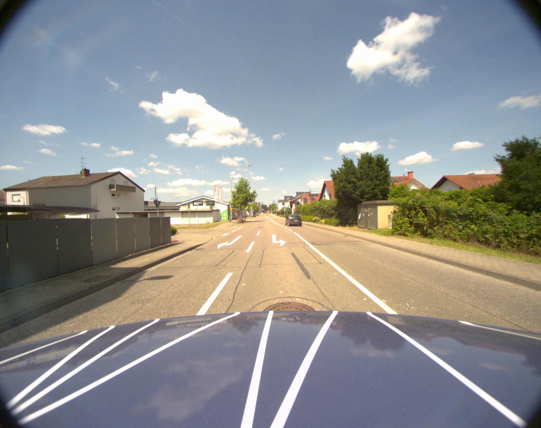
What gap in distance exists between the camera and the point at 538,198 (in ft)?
32.3

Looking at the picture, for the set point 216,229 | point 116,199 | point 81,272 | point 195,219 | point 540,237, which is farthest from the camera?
point 116,199

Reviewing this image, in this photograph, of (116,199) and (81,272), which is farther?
(116,199)

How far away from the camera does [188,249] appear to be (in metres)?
9.20

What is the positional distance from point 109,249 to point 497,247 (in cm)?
1707

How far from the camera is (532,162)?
35.9 feet

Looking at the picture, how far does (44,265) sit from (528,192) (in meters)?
20.0

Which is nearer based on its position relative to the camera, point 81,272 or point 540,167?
point 81,272

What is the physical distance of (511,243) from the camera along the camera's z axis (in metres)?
9.31

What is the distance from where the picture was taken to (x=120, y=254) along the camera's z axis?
6850 mm

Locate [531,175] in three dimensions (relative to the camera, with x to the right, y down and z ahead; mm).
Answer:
(14201, -2194, 10399)

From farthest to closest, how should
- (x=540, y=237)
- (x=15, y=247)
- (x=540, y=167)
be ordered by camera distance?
(x=540, y=167) → (x=540, y=237) → (x=15, y=247)

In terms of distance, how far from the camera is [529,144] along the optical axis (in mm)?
11176

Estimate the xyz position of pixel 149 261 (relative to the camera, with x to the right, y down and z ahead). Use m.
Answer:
(-4.49, 1.66, 7.01)

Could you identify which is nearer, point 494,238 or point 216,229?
point 494,238

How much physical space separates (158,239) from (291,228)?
44.1ft

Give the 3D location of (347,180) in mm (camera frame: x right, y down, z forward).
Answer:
(6301, -2945, 15806)

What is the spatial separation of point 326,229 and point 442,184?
34469 millimetres

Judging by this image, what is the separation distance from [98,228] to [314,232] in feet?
43.6

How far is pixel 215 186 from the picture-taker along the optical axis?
3571 cm

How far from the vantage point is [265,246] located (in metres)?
9.99

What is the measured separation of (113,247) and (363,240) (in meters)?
11.1

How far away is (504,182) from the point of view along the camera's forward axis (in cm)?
1172
